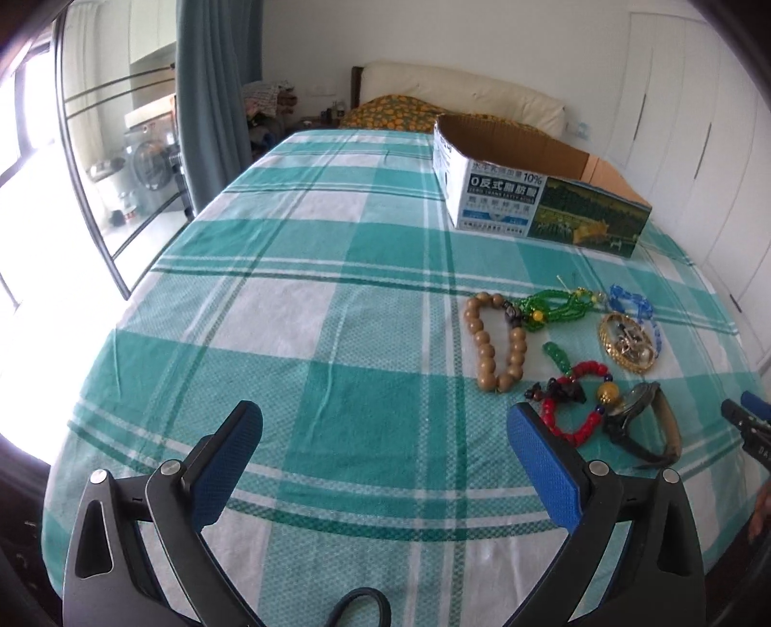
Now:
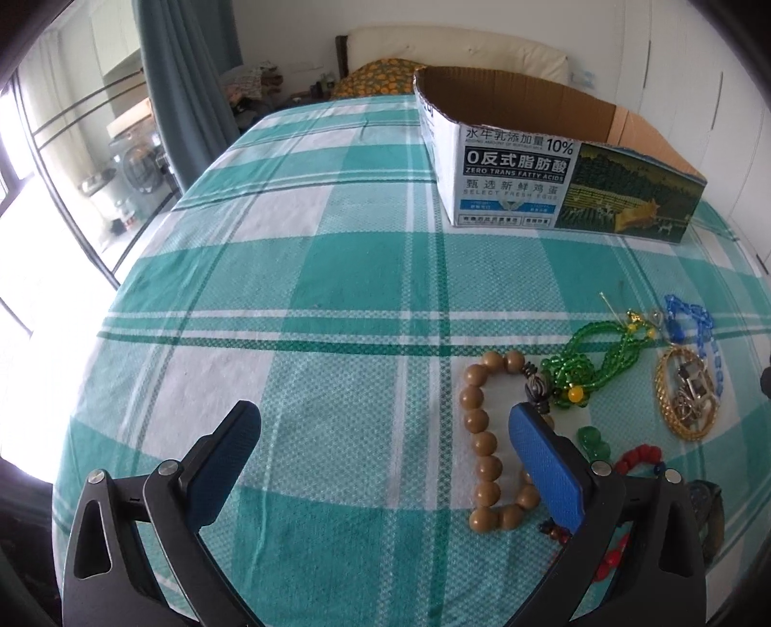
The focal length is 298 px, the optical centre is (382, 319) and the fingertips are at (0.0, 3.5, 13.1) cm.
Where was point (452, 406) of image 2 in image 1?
[459, 320]
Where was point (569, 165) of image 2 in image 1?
[538, 191]
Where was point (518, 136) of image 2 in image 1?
[505, 170]
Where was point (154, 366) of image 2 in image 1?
[225, 289]
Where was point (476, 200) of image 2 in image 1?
[473, 211]
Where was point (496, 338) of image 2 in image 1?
[485, 289]
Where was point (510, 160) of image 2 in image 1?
[498, 185]
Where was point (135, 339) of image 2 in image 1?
[202, 273]
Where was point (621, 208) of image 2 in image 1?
[577, 225]
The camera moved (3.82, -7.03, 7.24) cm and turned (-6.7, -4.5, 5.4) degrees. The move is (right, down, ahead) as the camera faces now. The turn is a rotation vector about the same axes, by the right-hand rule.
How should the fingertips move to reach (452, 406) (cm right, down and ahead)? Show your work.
In image 1: (459, 320)
Lens distortion: small
With the camera's turn undone = (459, 320) rotated by (6.7, 4.5, -5.4) degrees = (483, 276)
Parallax in y = 276 - 406 = -130 px
Pixels from centre = 276 - 319 = -43 px
Depth = (focal length * move down - pixels from centre * move ahead) / parallax = (298 * (-7.03) - (-43) * 7.24) / (-130) = (-2094.94 - (-311.32)) / (-130) = -1783.62 / (-130) = 13.7 cm
Right of the camera: about 3.4 cm
Down from the camera: about 4.2 cm
Offset = (right, down, depth) - fingertips = (3.4, 4.2, 13.7) - (0.0, 3.5, 13.1) = (3.4, 0.7, 0.6) cm
Would the fingertips close on that exact spot? maybe
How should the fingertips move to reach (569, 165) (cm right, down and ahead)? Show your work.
In image 1: (538, 191)
Lens distortion: significant, but it mostly cancels in the depth
With the camera's turn undone = (538, 191) rotated by (6.7, 4.5, -5.4) degrees = (565, 123)
Parallax in y = 123 - 165 = -42 px
Pixels from centre = 123 - 319 = -196 px
Depth = (focal length * move down - pixels from centre * move ahead) / parallax = (298 * (-7.03) - (-196) * 7.24) / (-42) = (-2094.94 - (-1419.04)) / (-42) = -675.9 / (-42) = 16.1 cm
Right of the camera: about 13.4 cm
Down from the camera: about -11.1 cm
Offset = (right, down, depth) - fingertips = (13.4, -11.1, 16.1) - (0.0, 3.5, 13.1) = (13.4, -14.6, 3.0) cm
Would the fingertips close on that exact spot? no
